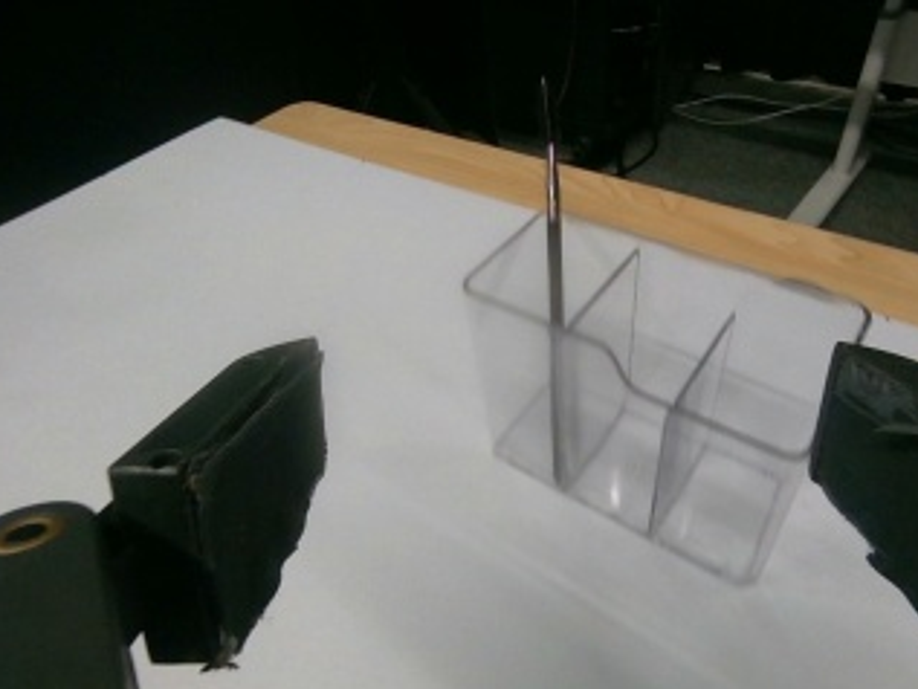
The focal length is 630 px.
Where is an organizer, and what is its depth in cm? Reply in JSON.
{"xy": [696, 383], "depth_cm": 22.2}
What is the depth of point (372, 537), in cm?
27.4
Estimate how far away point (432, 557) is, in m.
0.265
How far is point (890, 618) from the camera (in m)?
0.232
